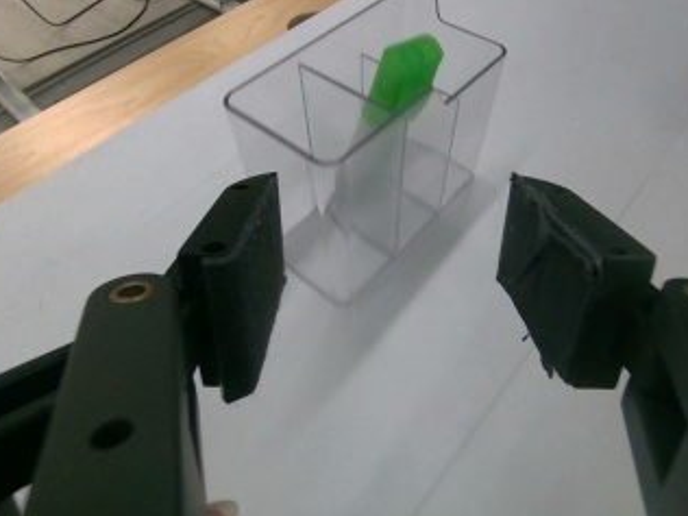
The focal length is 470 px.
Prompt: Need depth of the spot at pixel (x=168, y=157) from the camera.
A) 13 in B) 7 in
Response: A)

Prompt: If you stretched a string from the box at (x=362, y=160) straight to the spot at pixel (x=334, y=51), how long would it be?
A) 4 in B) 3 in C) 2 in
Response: B)

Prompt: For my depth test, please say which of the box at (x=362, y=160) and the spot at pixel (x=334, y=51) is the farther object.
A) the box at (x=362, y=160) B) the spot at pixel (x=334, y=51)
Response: B)

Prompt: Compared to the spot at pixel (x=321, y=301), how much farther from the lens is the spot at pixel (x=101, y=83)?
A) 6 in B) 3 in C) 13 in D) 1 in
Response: A)

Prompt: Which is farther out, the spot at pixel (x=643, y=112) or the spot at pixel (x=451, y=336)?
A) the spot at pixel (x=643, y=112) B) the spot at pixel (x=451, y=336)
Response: A)

